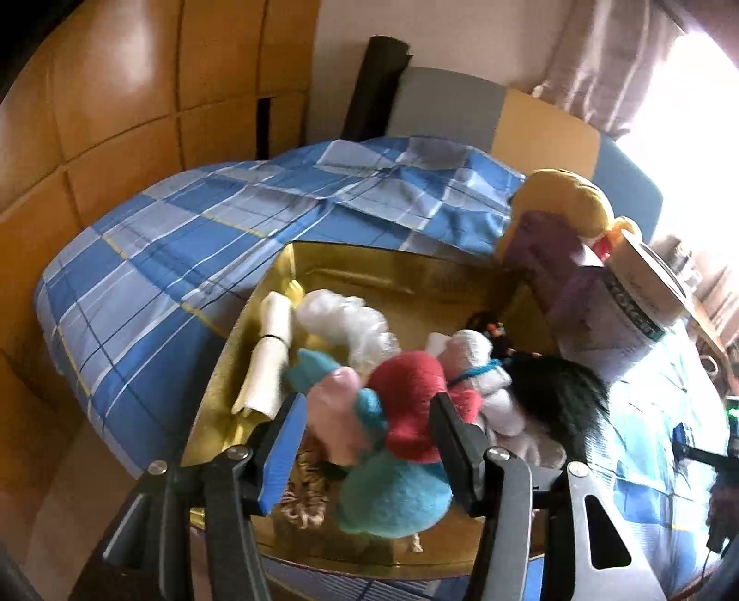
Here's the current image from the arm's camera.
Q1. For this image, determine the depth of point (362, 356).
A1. 0.206 m or so.

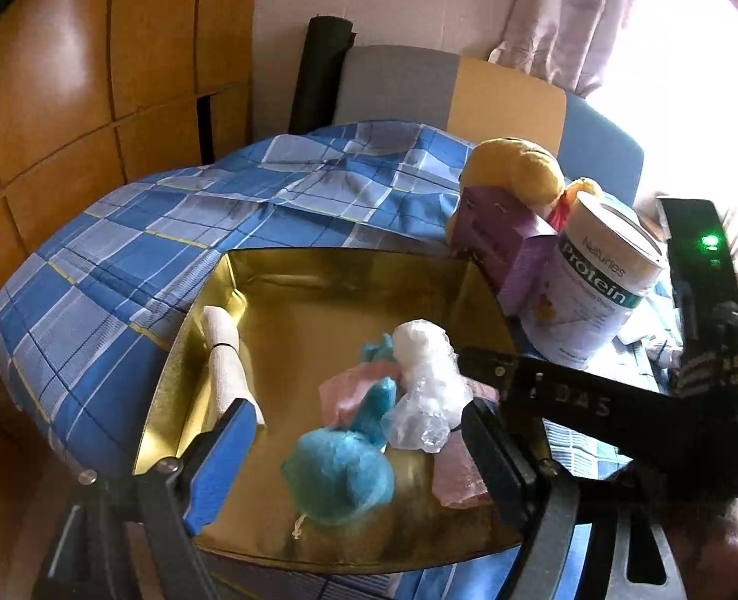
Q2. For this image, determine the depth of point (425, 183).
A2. 0.565 m or so.

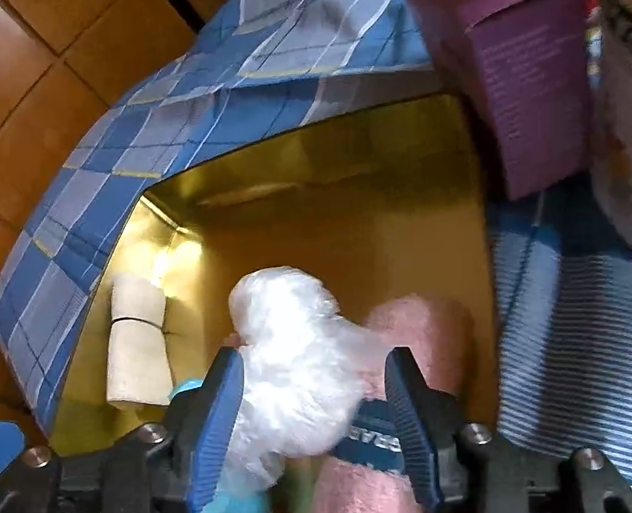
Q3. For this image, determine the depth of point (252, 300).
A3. 0.155 m or so.

